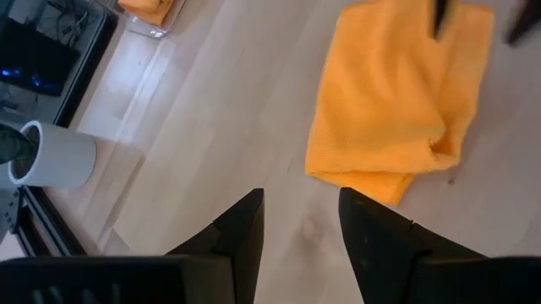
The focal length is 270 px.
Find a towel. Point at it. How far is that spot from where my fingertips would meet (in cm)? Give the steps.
Where the fingertips would meet: at (298, 202), depth: about 11.0 cm
Towel: at (401, 83), depth: about 21.7 cm
Ahead = object depth - fingertip depth = 21.7 - 11.0 = 10.7 cm
Right of the fingertips: about 9.2 cm
Down from the fingertips: about -7.6 cm
Total distance = sqrt(ahead^2 + right^2 + down^2) = sqrt(10.7^2 + 9.2^2 + (-7.6)^2) = 16.0 cm
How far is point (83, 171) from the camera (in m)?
0.425
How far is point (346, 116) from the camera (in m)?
0.238
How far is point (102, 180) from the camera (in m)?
0.417
